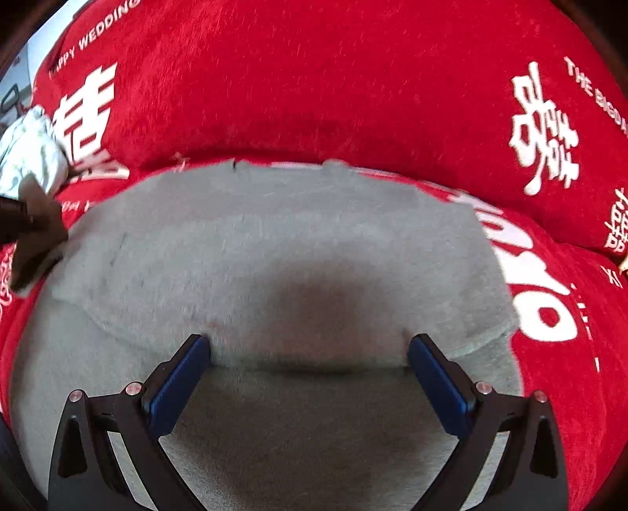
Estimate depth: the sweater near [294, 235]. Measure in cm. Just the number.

18.8

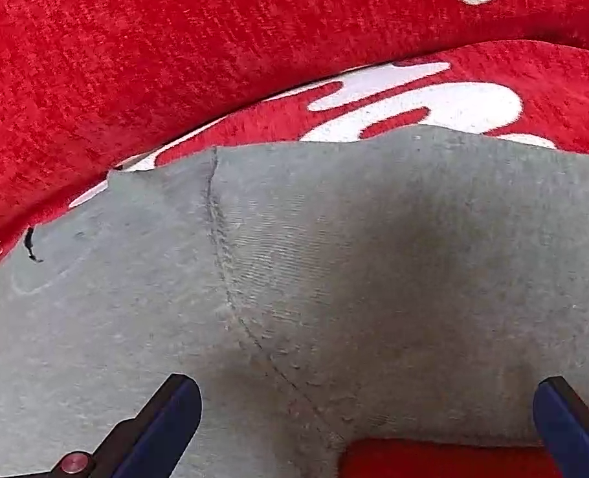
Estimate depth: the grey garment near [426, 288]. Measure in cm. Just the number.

14.4

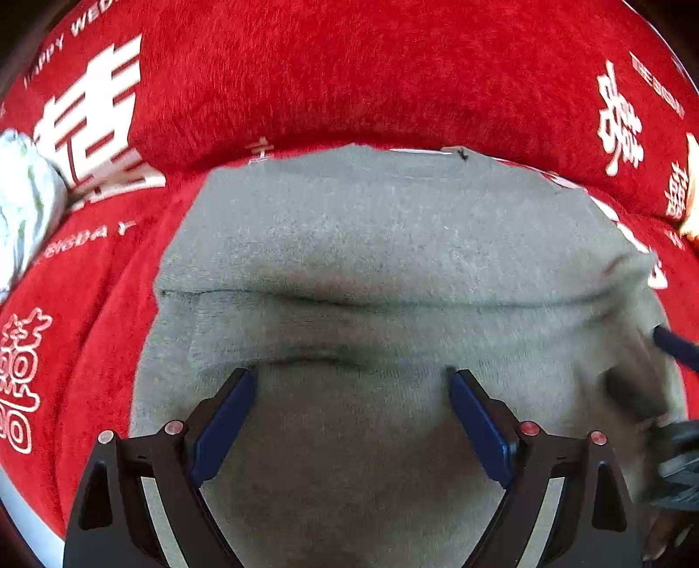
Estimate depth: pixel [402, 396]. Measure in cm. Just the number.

11.0

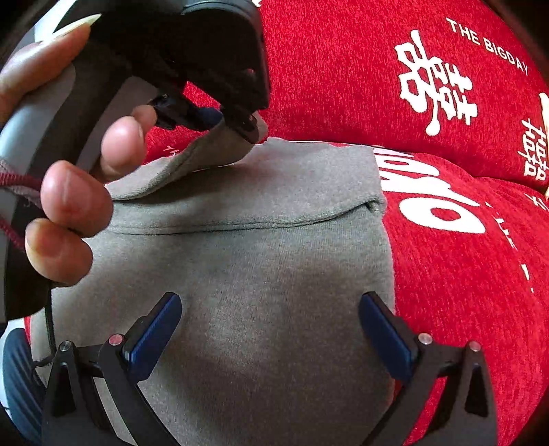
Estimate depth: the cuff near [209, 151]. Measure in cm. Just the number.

15.9

